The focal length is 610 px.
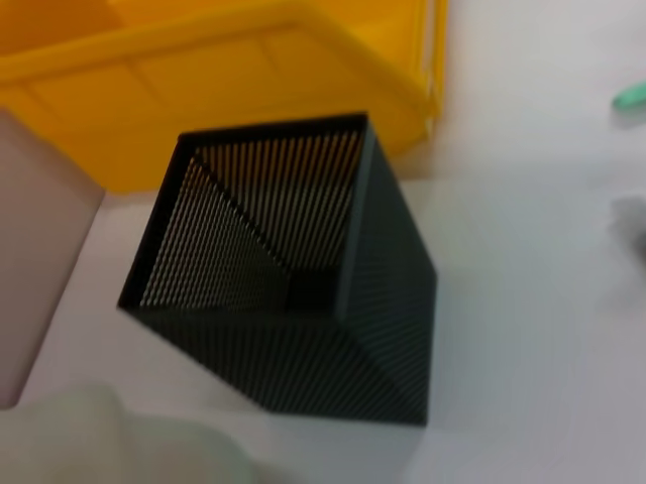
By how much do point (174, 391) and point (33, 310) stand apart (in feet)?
0.336

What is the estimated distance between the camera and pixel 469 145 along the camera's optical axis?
310mm

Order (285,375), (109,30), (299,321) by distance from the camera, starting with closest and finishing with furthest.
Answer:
1. (299,321)
2. (285,375)
3. (109,30)

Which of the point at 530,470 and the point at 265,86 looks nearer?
the point at 530,470

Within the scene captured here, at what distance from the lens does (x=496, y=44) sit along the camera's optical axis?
13.39 inches

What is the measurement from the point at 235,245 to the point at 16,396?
168mm

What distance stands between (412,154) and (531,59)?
8.1 cm

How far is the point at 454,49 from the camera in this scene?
35.0cm

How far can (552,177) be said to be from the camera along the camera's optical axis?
28.4 cm

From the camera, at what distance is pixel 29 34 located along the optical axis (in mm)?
328

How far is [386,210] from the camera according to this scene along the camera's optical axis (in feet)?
0.672

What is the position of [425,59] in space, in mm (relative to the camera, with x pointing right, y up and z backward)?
(49, 83, -276)

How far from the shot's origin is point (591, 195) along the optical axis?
27.2 centimetres

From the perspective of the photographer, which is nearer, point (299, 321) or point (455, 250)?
point (299, 321)

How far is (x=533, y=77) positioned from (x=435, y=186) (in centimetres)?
7.9

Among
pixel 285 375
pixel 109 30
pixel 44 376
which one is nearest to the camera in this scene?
pixel 285 375

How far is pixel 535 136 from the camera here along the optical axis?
0.299 m

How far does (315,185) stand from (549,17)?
194 millimetres

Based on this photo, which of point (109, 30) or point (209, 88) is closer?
point (209, 88)

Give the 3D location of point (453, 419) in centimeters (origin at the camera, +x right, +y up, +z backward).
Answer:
(5.4, -6.9, -24.2)

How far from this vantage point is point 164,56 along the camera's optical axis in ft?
0.861

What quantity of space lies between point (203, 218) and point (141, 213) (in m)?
0.155

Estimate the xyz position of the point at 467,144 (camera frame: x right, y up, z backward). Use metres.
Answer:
(0.076, 0.050, -0.311)
